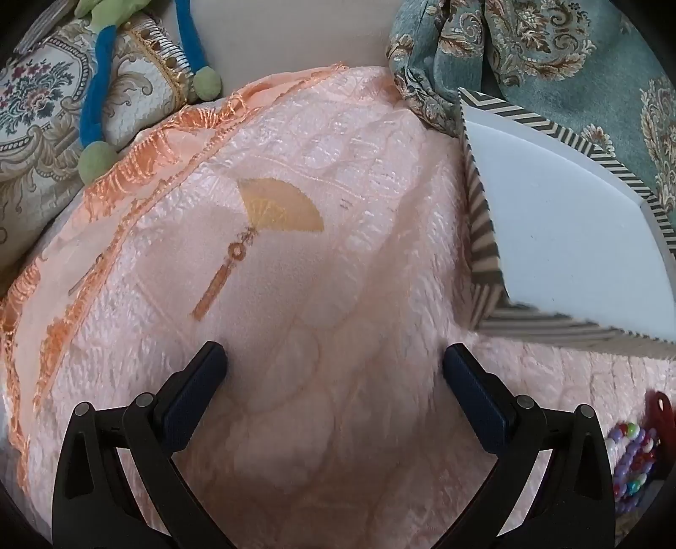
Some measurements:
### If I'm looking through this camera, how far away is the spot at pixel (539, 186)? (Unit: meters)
0.156 metres.

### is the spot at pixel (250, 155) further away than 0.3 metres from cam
No.

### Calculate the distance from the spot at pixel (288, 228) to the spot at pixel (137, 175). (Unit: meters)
0.177 metres.

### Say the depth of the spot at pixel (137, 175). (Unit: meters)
0.178 metres.

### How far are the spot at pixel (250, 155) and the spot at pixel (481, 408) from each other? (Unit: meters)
0.210 metres.

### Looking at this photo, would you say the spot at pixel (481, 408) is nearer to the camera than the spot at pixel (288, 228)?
Yes.

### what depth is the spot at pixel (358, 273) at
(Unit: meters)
0.125 metres.

